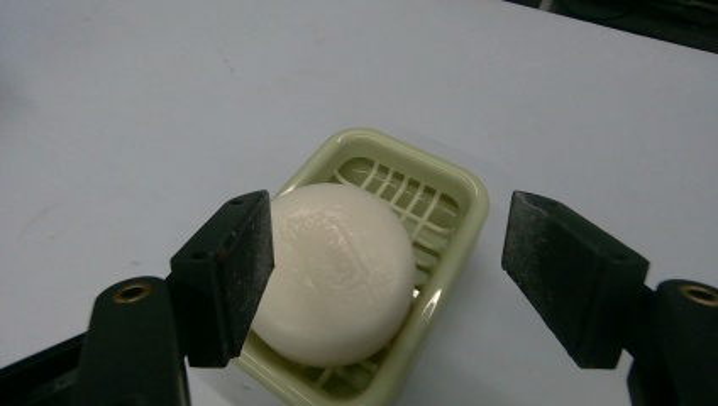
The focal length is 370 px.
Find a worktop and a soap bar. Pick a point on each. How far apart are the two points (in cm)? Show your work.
Worktop: pixel (170, 102), depth ≈ 25.2 cm
Soap bar: pixel (339, 271), depth ≈ 12.4 cm
Gap in the image plane ≈ 15.4 cm
Depth gap = 25.2 - 12.4 = 12.8 cm
Distance = √(gap in the image plane² + depth gap²) = √(15.4² + 12.8²) = 20.0 cm
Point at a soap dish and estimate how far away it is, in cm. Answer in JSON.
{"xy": [449, 210], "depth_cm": 17.9}
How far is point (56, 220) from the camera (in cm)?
20.2
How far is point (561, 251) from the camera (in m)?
0.078
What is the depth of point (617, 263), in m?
0.066
